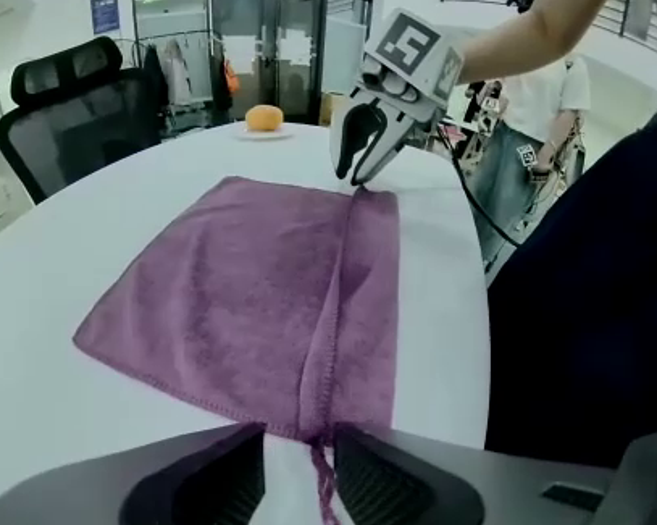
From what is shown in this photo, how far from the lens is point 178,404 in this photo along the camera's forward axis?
10.3cm

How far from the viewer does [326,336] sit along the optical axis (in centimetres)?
15.2

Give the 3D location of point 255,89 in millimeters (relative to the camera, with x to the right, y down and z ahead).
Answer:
(-987, -2578, 3186)

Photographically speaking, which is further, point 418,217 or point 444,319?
point 418,217

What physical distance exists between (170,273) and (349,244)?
0.532 feet

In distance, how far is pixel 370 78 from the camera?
0.239 metres

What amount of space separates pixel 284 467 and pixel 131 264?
208 mm

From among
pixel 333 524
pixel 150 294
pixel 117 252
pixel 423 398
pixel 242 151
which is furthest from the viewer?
pixel 242 151

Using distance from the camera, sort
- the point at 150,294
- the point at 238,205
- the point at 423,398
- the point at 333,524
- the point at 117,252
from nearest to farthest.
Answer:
the point at 333,524 < the point at 423,398 < the point at 150,294 < the point at 117,252 < the point at 238,205

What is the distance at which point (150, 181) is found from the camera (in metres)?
0.323

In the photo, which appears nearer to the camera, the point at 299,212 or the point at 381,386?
the point at 381,386

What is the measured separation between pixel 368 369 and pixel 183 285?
0.149 meters

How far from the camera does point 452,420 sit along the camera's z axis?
0.119m

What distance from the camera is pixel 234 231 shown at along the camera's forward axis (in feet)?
0.752

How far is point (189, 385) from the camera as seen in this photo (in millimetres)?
112

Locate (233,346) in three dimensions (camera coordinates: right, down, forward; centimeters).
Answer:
(-5.9, 5.1, 13.7)

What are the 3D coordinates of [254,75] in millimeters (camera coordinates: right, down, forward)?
(-979, -2740, 3049)

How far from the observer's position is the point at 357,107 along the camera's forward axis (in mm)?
277

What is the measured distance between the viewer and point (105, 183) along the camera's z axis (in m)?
0.326

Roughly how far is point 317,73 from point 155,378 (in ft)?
15.280

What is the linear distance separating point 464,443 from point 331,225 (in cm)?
21.6

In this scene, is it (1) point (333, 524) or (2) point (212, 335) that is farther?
(2) point (212, 335)

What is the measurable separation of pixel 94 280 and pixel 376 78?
1.126 feet
